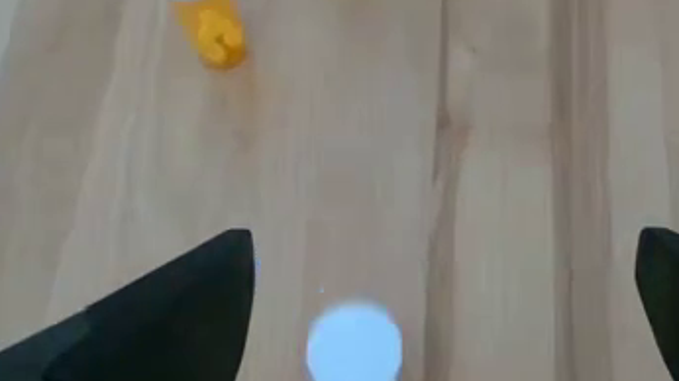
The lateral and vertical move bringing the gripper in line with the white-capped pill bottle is 2.1 cm left and 5.3 cm down.
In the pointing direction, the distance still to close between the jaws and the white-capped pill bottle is 4.4 cm.
